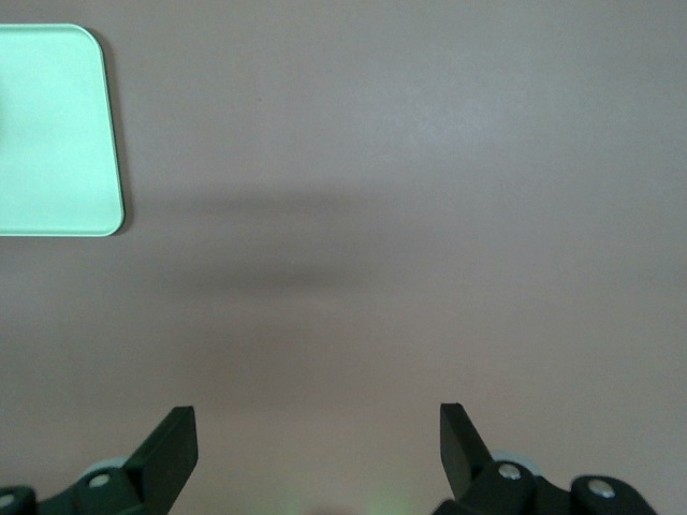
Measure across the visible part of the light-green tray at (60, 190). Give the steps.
Physical span: about 27.0 cm
Opposite edges: (61, 25), (61, 235)
Span in the image = 235 - 25 = 210 px
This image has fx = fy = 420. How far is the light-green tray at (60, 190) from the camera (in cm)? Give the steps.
Distance from the camera = focal length * physical span / span in the image = 420 * 27.0 / 210 = 54.0 cm
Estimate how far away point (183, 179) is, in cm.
55.6
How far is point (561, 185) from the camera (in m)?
0.532
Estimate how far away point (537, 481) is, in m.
0.101
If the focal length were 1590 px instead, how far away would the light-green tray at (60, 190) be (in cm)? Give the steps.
Distance from the camera = focal length * physical span / span in the image = 1590 * 27.0 / 210 = 204.4 cm
